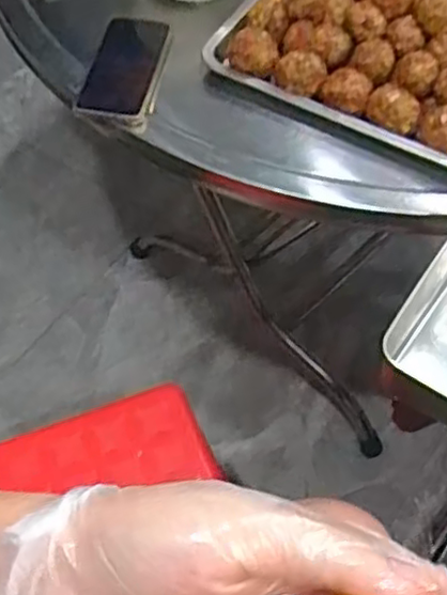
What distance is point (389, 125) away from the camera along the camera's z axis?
0.813 meters

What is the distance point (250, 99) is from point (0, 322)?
98.6 centimetres

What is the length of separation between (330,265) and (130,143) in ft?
2.746

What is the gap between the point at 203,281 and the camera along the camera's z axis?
1.556m

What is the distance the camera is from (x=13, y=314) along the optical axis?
1669 mm

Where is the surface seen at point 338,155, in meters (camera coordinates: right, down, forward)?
(0.126, -0.154, 0.825)

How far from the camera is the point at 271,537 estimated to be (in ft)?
0.689

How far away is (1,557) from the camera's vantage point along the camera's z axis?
0.760 ft

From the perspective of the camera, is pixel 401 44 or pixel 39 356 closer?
pixel 401 44

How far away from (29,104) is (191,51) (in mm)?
1181

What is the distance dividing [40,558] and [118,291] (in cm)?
147.9

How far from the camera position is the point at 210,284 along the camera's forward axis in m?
1.534

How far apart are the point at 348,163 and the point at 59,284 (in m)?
1.037

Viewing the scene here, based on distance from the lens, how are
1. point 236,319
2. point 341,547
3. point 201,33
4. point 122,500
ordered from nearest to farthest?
point 341,547, point 122,500, point 201,33, point 236,319

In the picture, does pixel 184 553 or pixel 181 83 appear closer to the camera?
pixel 184 553

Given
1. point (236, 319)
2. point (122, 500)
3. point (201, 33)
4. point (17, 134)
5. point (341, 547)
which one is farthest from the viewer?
point (17, 134)

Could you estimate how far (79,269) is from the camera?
174.0 cm

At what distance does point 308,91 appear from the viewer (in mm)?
854

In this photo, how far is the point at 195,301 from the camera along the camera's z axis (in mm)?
1560

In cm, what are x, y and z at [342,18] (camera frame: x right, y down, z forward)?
(13.2, -30.2, 84.1)

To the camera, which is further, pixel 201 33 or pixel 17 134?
pixel 17 134

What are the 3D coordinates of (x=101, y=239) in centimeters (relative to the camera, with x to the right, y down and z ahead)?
(-28.5, -13.1, 178.1)

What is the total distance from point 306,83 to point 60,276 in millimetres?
1009
